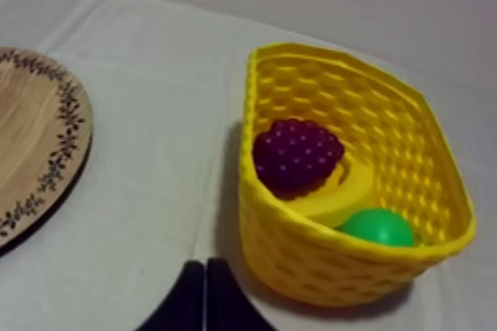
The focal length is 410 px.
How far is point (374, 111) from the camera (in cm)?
39.2
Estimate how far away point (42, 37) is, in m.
0.48
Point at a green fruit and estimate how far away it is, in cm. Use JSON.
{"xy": [376, 224], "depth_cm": 29.9}
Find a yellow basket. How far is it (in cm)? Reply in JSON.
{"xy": [326, 268], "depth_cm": 24.4}
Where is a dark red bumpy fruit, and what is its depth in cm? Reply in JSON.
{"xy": [297, 152], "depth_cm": 35.0}
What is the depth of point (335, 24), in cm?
60.2
